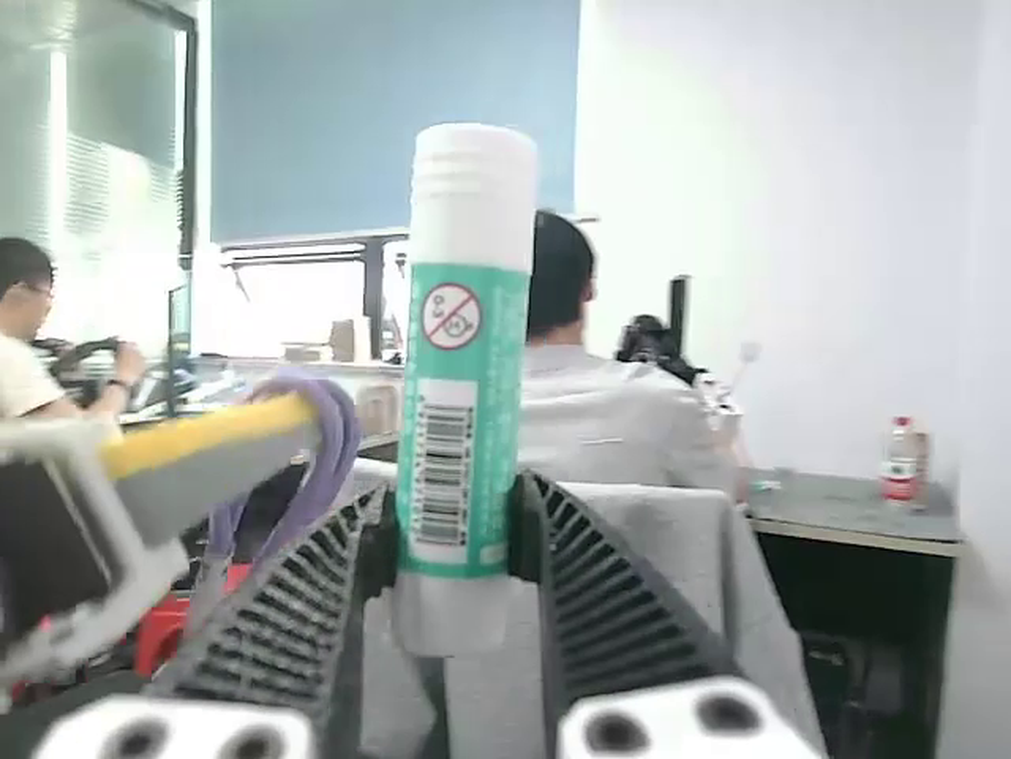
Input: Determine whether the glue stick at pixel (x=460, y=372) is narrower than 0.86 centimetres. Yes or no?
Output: No
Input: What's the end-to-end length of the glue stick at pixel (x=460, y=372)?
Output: Roughly 9.3 centimetres
